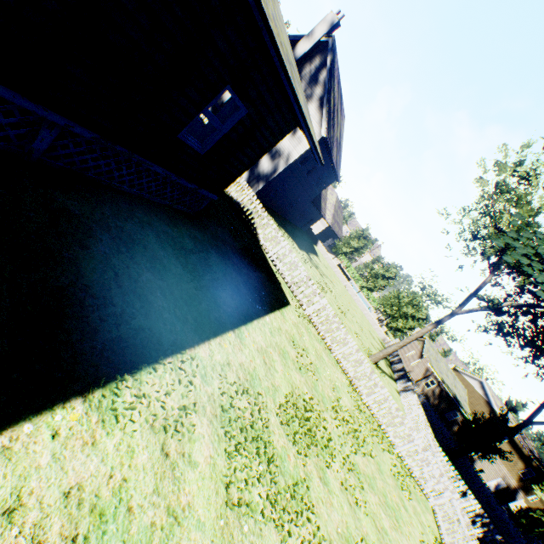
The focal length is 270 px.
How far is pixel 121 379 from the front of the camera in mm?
3834

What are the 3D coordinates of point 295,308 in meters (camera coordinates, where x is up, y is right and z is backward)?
(-1.77, 1.12, -12.98)

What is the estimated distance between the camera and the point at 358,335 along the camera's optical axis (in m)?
23.9

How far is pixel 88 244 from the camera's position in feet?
16.0

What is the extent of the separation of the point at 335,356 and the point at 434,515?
7405mm

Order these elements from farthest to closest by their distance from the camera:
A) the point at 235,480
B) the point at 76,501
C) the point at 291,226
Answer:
the point at 291,226, the point at 235,480, the point at 76,501

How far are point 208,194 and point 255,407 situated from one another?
20.9 feet

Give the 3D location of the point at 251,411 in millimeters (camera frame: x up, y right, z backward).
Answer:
(-2962, -441, -5762)

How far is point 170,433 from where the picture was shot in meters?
4.00

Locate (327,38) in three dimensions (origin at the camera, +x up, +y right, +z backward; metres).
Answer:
(16.69, 3.98, -19.45)

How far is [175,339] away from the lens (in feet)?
17.2

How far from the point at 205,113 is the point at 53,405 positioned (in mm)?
5991

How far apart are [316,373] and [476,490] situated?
1120 inches

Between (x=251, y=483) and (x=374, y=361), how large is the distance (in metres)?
19.0

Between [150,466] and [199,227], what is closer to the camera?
[150,466]

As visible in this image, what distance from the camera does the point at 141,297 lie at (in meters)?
5.16

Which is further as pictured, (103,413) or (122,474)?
(103,413)

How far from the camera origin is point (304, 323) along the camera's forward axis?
42.1 feet

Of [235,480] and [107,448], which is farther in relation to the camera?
[235,480]

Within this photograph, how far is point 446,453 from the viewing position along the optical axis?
23406mm

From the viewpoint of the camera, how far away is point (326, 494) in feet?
20.6

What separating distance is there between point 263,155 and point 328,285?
1975 centimetres

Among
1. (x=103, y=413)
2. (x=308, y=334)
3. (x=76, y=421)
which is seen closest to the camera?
(x=76, y=421)
